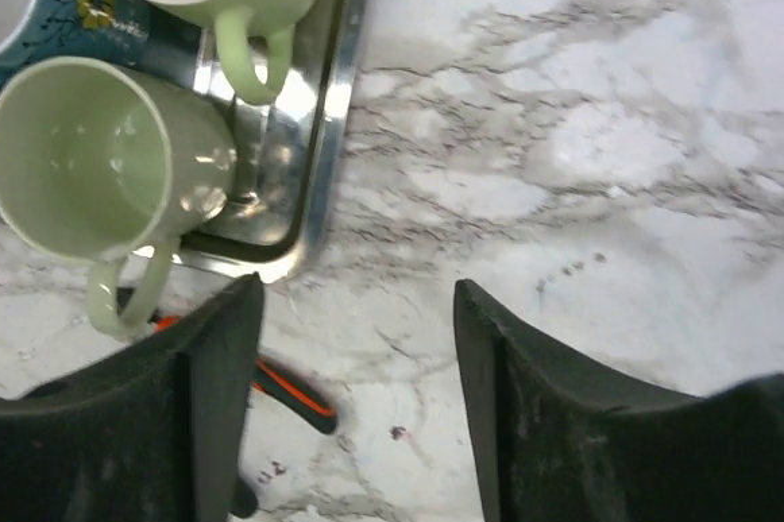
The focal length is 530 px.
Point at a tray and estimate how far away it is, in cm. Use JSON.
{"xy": [270, 228], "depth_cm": 30.8}
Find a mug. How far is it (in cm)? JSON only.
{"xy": [108, 161], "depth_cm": 30.3}
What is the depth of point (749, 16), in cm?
26.9
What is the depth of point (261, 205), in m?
0.307
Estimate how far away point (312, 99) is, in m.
0.296
